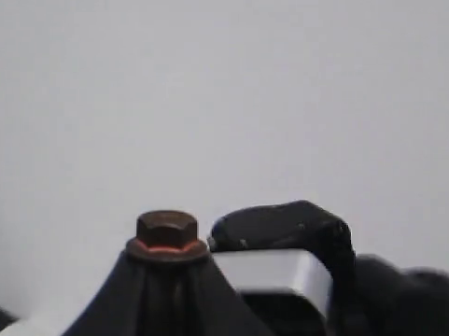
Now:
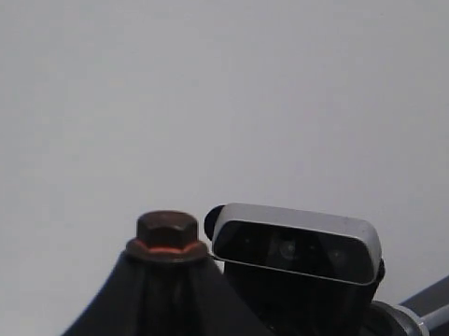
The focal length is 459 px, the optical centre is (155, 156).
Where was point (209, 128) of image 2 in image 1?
[318, 175]
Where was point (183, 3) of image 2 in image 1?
[300, 58]
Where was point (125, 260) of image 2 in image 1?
on the gripper
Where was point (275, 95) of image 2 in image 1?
[390, 148]
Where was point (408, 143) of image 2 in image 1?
out of view
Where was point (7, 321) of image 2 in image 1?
hidden
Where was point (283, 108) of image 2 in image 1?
[397, 162]
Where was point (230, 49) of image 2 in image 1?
[344, 102]
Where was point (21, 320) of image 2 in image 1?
hidden
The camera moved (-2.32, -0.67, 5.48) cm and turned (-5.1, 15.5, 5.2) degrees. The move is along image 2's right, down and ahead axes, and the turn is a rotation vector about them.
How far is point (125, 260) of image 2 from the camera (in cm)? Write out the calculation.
Same point in image 1: it moves with the camera, so can't triangulate
Estimated depth ≈ 10.9 cm
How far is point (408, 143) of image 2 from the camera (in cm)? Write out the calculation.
Same point in image 1: out of view, so can't triangulate
Estimated depth ≈ 50.2 cm
